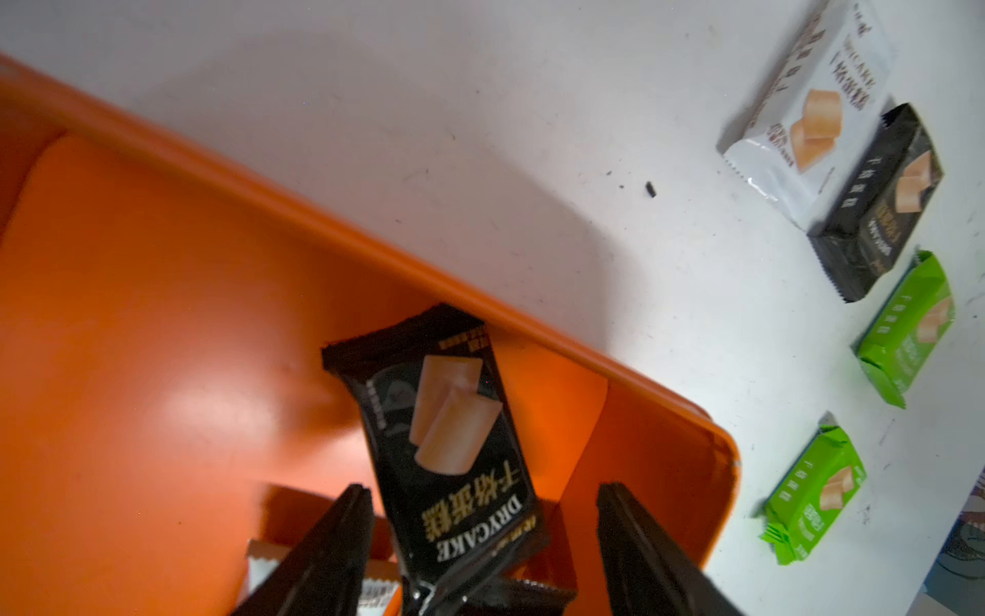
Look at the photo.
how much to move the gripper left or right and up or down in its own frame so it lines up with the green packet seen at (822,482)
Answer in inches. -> right: 7.8 inches, down: 3.7 inches
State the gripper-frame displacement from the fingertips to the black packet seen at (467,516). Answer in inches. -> left: 0.2 inches, down: 0.5 inches, forward: 0.1 inches
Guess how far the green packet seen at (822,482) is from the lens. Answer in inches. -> 8.1 inches
